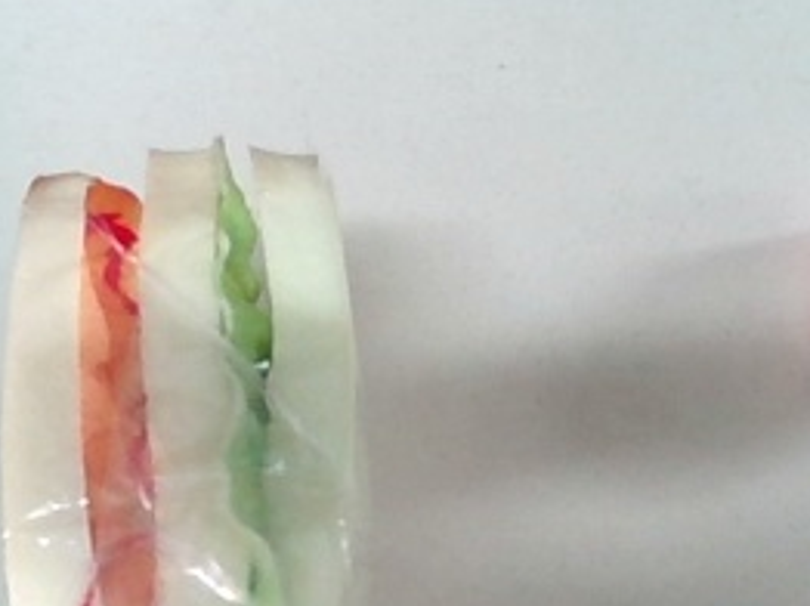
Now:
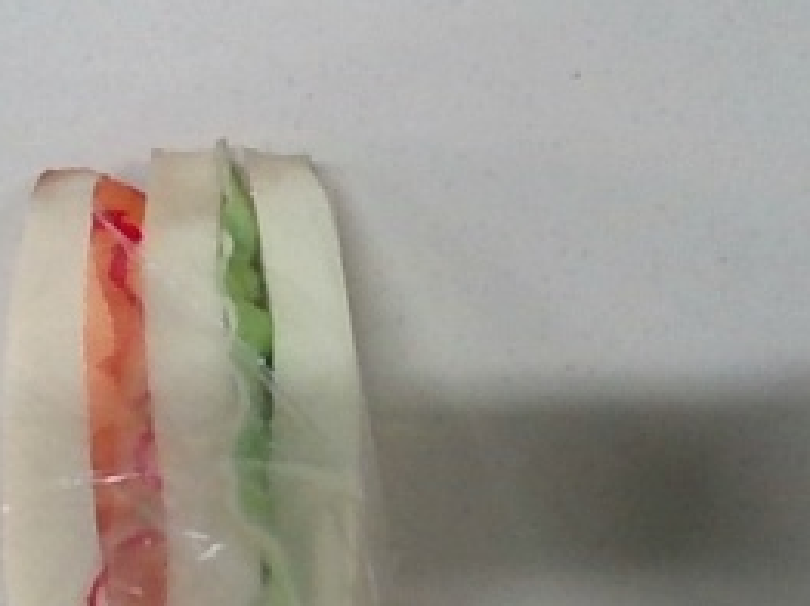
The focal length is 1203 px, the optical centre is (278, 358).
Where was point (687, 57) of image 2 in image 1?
[579, 50]
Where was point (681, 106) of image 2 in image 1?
[577, 85]
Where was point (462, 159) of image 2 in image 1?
[423, 131]
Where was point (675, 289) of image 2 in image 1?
[580, 215]
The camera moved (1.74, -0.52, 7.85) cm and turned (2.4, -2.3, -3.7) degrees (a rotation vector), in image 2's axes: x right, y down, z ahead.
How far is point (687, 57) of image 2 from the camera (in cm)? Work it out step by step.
Match in image 1: (579, 50)
Lens distortion: small
With the camera's turn undone = (579, 50) rotated by (-2.4, 2.3, 3.7) degrees = (645, 122)
Shift in y = 122 - 57 = 65 px
Pixels from centre = 122 - 358 = -236 px
Depth = (focal length × move down - pixels from centre × move ahead) / shift = (1203 × (-0.52) - (-236) × 7.85) / 65 = (-625.56 - (-1852.6)) / 65 = 1227.04 / 65 = 18.9 cm
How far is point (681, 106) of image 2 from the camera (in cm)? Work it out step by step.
Match in image 1: (577, 85)
Lens distortion: small
With the camera's turn undone = (577, 85) rotated by (-2.4, 2.3, 3.7) degrees = (642, 156)
Shift in y = 156 - 106 = 50 px
Pixels from centre = 156 - 358 = -202 px
Depth = (focal length × move down - pixels from centre × move ahead) / shift = (1203 × (-0.52) - (-202) × 7.85) / 50 = (-625.56 - (-1585.7)) / 50 = 960.14 / 50 = 19.2 cm
